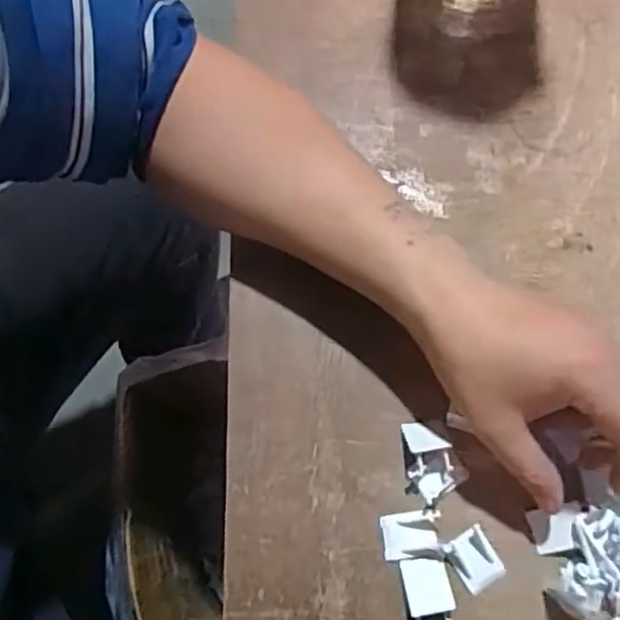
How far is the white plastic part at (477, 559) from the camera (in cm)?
35.3
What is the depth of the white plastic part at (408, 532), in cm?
35.5
